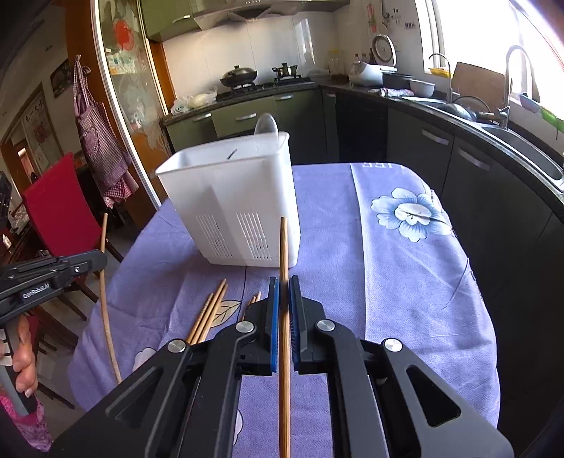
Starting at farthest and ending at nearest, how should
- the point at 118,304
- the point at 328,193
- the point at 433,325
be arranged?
the point at 328,193, the point at 118,304, the point at 433,325

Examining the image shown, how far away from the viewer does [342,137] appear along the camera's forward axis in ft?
4.518

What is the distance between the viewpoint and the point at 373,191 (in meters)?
0.373

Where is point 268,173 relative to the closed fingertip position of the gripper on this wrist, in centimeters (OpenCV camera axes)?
(-1.1, -8.7, 5.2)

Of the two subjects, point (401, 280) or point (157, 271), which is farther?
point (157, 271)

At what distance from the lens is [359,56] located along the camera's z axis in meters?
1.295

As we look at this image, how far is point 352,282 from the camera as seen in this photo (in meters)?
0.247

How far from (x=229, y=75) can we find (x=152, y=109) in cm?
67.0

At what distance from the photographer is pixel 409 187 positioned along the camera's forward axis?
364 millimetres

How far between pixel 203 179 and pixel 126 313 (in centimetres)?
24.9

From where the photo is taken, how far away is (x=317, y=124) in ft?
5.283

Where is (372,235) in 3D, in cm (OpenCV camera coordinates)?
(13.4, 0.4, 29.4)

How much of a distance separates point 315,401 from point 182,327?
0.584 ft

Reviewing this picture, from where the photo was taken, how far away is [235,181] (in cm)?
19.2

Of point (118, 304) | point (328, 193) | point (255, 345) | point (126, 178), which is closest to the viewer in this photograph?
point (255, 345)

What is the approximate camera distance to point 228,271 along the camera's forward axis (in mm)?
291

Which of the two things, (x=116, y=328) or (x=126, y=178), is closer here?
(x=116, y=328)

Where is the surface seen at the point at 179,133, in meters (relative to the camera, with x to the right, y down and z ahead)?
(-0.798, -0.782, 1.459)

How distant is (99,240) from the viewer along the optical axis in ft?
3.386

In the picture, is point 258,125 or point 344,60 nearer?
point 258,125

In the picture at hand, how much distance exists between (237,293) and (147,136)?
1421mm

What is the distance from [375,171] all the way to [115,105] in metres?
1.246

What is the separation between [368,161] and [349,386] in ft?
4.203

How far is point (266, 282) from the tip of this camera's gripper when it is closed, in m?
0.143

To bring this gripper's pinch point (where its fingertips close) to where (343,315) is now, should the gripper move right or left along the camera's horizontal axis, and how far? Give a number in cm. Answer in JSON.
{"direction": "right", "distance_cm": 6.8}

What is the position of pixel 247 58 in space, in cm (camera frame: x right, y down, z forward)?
(-30.7, -166.1, 156.8)

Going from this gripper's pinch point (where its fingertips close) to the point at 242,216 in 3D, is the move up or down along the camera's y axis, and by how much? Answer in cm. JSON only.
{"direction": "up", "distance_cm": 5.3}
